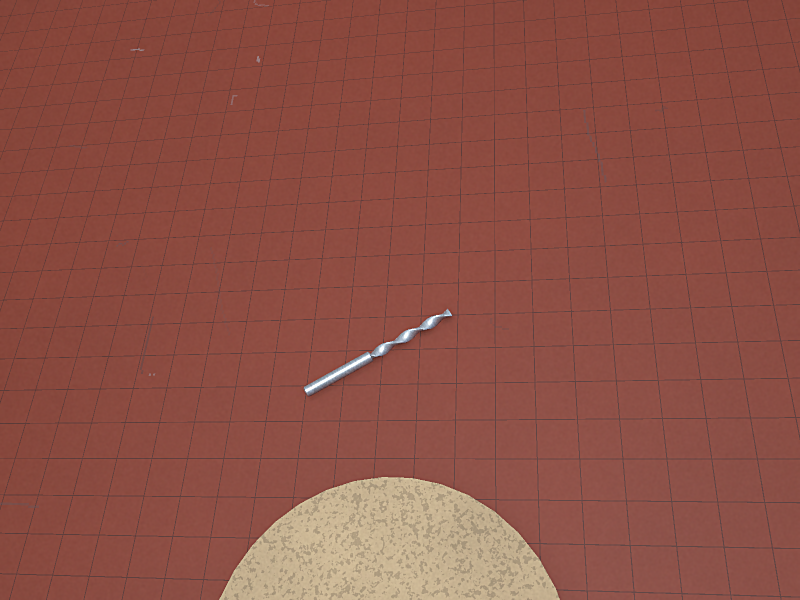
Looking through the camera, the point at <785, 573> is about 20.2 centimeters away.
Seen from the camera, the point at <781, 209> lies at a depth of 25.3 centimeters.
The point at <99, 459> lies at roughly 25.0 centimeters from the camera.
The point at <501, 297> lies at a distance from the point at <99, 459> of about 13.8 centimeters.
The estimated depth of the point at <598, 81> from the camera is 29.1 centimeters.
